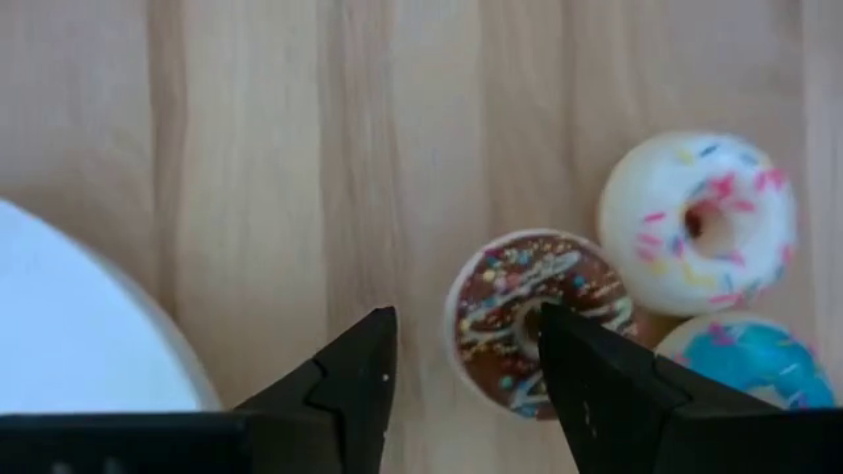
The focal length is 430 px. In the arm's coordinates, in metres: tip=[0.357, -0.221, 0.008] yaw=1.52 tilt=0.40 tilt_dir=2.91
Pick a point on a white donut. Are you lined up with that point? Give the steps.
White donut: pixel (696, 220)
Going straight down, the gripper lands at: (463, 314)
Gap right in the picture ≈ 0.063 m
Gap up in the picture ≈ 0.025 m
Picture right, in the arm's axes = (cos(yaw), sin(yaw)) = (cos(1.52), sin(1.52)) = (0.051, 0.999)
Picture up, in the arm's axes = (-sin(yaw), cos(yaw)) = (-0.999, 0.051)
Move = gap right · picture right + gap up · picture up = 0.063 · (0.051, 0.999) + 0.025 · (-0.999, 0.051) = (-0.022, 0.064) m
New position = tip + move = (0.357, -0.221) + (-0.022, 0.064) = (0.335, -0.157) m
Length of the move = √((-0.022)² + 0.064²) = 0.068 m
Lined up (within 0.02 m)? 0.068 ≥ 0.02, so no
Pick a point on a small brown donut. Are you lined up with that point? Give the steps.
Small brown donut: pixel (539, 320)
Going straight down, the gripper lands at: (463, 314)
Gap right in the picture ≈ 0.019 m
Gap up in the picture ≈ -0.001 m
Picture right, in the arm's axes = (cos(yaw), sin(yaw)) = (cos(1.52), sin(1.52)) = (0.051, 0.999)
Picture up, in the arm's axes = (-sin(yaw), cos(yaw)) = (-0.999, 0.051)
Move = gap right · picture right + gap up · picture up = 0.019 · (0.051, 0.999) + (-0.001) · (-0.999, 0.051) = (0.002, 0.019) m
New position = tip + move = (0.357, -0.221) + (0.002, 0.019) = (0.359, -0.202) m
Length of the move = √(0.002² + 0.019²) = 0.019 m
Lined up (within 0.02 m)? 0.019 < 0.02, so yes
